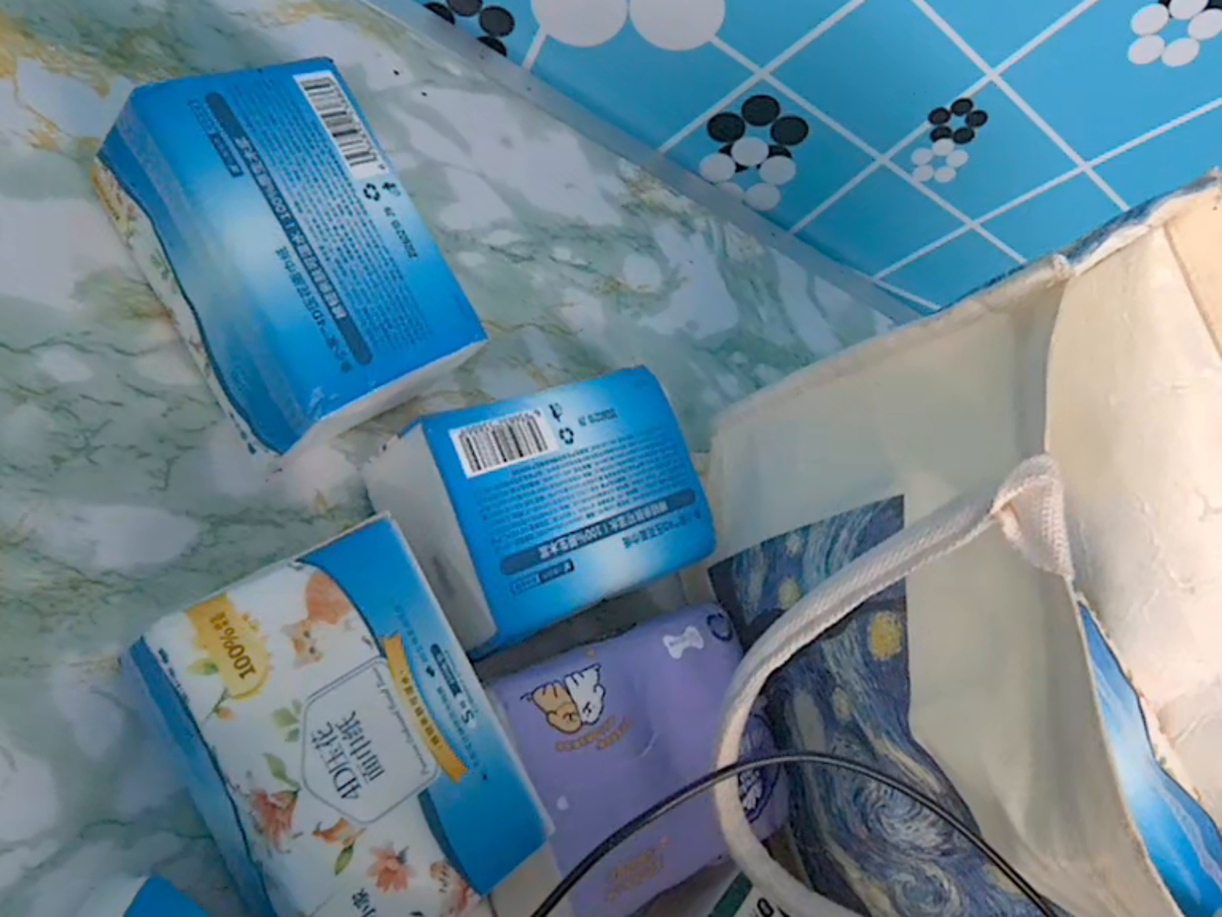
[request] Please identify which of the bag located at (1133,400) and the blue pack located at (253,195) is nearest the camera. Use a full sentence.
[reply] For the bag located at (1133,400) versus the blue pack located at (253,195), closer to the camera is the blue pack.
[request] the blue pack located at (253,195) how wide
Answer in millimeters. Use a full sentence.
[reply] In reality, the blue pack located at (253,195) is 103 millimeters wide.
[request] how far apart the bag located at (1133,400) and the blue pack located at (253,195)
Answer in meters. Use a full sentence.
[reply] The direct distance between the bag located at (1133,400) and the blue pack located at (253,195) works out to 0.375 meters.
